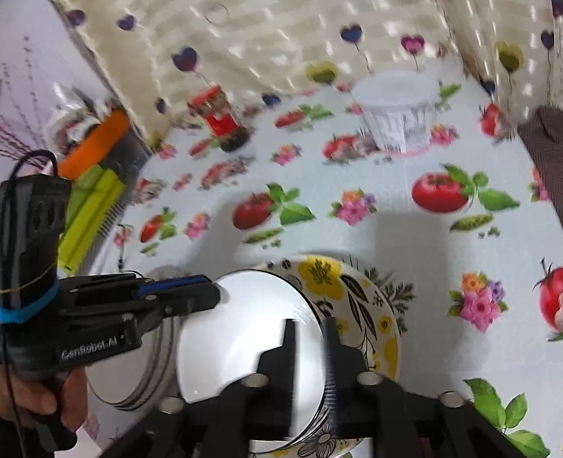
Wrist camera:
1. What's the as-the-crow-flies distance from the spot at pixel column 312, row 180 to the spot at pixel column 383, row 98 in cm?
15 centimetres
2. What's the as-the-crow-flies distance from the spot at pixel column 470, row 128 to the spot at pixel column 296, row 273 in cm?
33 centimetres
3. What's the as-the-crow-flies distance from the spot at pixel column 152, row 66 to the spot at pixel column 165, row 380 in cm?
69 centimetres
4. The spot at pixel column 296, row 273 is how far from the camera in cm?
24 centimetres
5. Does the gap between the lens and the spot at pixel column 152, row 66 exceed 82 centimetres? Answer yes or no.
no
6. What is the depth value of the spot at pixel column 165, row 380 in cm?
25 centimetres
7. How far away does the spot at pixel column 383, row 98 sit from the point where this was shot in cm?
29 centimetres
